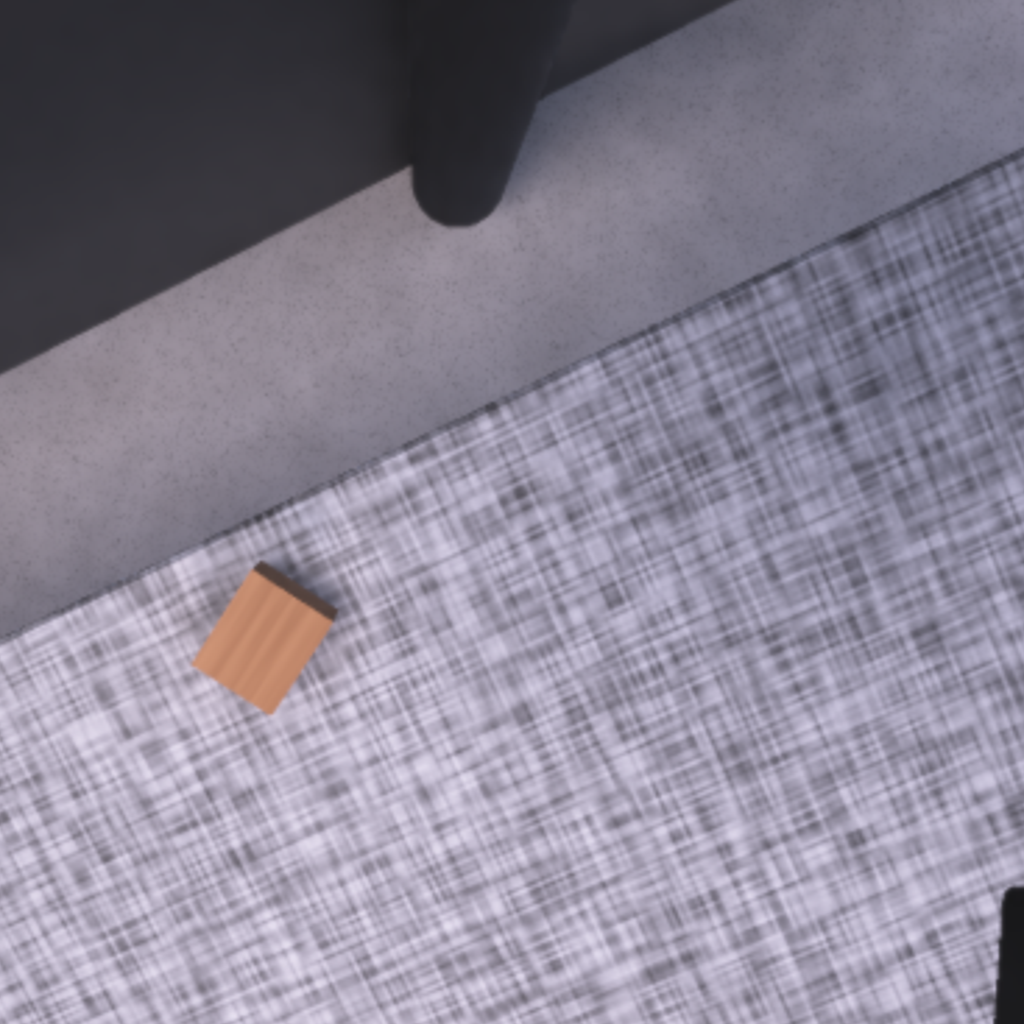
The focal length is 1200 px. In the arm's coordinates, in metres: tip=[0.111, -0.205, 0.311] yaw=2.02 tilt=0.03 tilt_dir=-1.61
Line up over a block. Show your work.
Block: pixel (266, 637)
Going straight down, the gripper lands at: (413, 583)
Error right in the image ≈ -0.045 m
Error up in the image ≈ -0.012 m
Image right, in the arm's axes = (cos(yaw), sin(yaw)) = (cos(2.02), sin(2.02)) = (-0.434, 0.901)
Image up, in the arm's axes = (-sin(yaw), cos(yaw)) = (-0.901, -0.434)
Move = error right * image right + error up * image up = -0.045 * (-0.434, 0.901) + (-0.012) * (-0.901, -0.434) = (0.030, -0.035) m
New position = tip + move = (0.111, -0.205) + (0.030, -0.035) = (0.141, -0.240) m
Distance to move = sqrt(0.030^2 + (-0.035)^2) = 0.046 m
Lined up already (within 0.02 m)? 0.046 >= 0.02, so no
